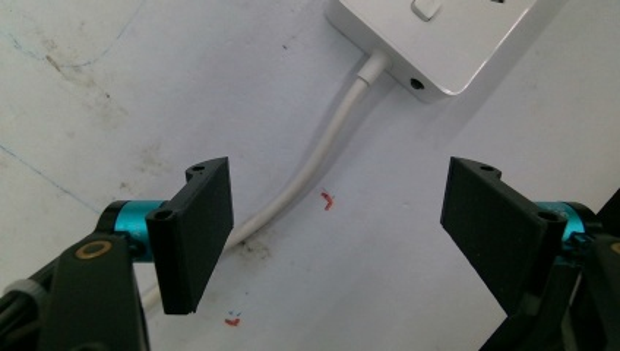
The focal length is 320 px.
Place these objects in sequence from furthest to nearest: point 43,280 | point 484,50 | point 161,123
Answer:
point 161,123 → point 484,50 → point 43,280

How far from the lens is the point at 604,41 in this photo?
193 mm

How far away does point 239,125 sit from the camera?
0.604 ft

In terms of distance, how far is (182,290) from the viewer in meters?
0.074

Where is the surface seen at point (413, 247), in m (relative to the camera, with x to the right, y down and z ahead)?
(0.065, 0.045, 0.196)

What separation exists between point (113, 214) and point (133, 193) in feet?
0.380

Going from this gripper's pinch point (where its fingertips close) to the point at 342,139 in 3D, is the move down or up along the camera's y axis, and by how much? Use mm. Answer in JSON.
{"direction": "up", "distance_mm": 27}

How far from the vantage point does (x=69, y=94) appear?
17.7cm

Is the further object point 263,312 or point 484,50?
point 263,312

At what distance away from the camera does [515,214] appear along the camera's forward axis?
7.6 cm

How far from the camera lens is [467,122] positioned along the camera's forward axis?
7.56 inches

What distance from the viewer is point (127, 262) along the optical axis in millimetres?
62

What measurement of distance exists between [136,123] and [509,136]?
0.223m

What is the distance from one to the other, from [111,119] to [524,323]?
0.284 m

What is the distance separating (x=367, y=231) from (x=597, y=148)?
154mm

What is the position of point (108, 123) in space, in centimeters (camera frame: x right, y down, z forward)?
(-11.4, -2.9, 17.9)

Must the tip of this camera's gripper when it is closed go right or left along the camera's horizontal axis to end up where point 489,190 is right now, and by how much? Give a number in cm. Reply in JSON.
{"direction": "right", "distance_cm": 3.9}

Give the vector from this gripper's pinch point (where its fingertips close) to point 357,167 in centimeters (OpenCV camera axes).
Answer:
(1.9, -1.1, 7.8)

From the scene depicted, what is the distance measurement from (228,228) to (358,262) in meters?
0.108

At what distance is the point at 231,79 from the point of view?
18.2 centimetres

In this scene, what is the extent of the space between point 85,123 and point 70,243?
71mm

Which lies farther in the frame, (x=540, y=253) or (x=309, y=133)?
(x=309, y=133)

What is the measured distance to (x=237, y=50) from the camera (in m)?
0.181

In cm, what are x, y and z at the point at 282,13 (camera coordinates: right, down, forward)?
(-1.5, -9.2, 18.1)

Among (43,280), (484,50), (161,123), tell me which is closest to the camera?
(43,280)

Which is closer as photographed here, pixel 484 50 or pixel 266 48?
pixel 484 50

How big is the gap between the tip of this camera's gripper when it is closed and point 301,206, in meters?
0.080
